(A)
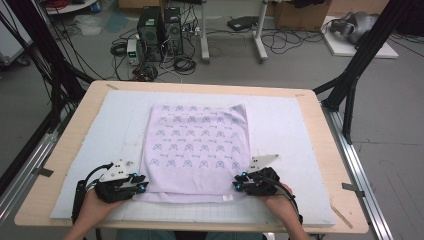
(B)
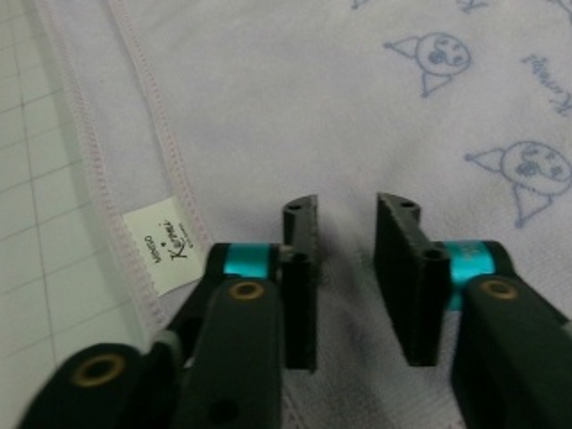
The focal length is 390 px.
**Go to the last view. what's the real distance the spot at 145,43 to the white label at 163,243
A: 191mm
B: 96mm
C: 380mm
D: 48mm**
B

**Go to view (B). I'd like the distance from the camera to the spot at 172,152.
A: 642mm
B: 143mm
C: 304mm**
B

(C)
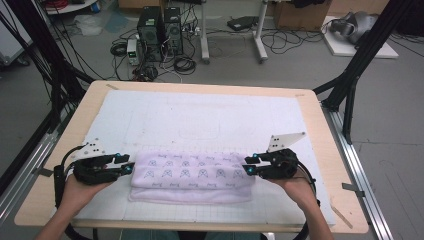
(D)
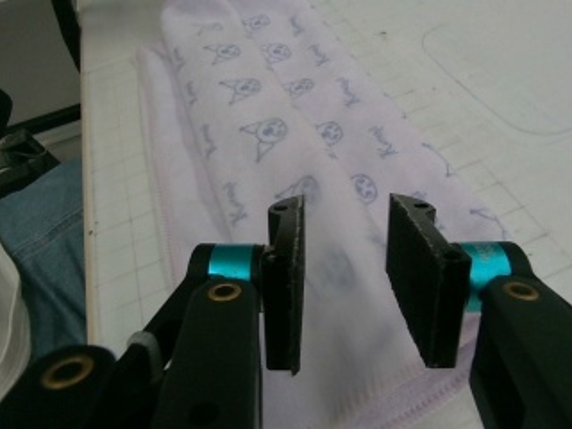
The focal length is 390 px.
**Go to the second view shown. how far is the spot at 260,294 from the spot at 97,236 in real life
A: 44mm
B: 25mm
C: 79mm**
C

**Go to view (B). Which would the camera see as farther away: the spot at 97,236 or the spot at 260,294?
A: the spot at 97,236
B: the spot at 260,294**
A

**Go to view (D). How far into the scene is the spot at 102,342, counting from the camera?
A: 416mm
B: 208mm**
B

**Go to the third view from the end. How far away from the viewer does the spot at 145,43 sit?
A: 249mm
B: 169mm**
B

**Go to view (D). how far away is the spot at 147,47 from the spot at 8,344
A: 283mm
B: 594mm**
A

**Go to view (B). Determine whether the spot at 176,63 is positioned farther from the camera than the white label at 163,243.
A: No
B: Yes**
B

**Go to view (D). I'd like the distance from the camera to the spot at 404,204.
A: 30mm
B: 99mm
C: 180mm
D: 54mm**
B

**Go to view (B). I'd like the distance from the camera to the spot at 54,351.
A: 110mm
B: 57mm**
A

